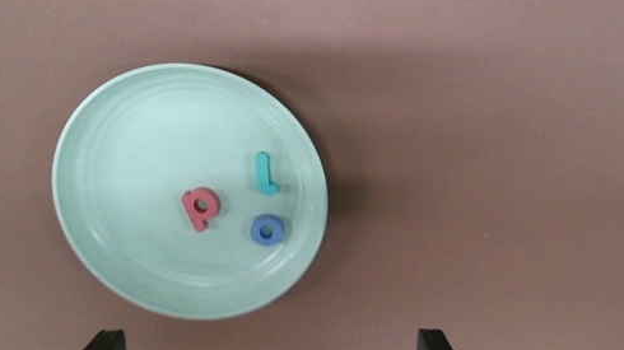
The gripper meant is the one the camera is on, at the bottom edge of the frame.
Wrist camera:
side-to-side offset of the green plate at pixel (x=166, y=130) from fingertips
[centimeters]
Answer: 9.0 left
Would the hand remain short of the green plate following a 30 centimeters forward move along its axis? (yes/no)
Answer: No.
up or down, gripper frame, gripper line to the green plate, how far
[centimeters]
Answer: 6.2 up
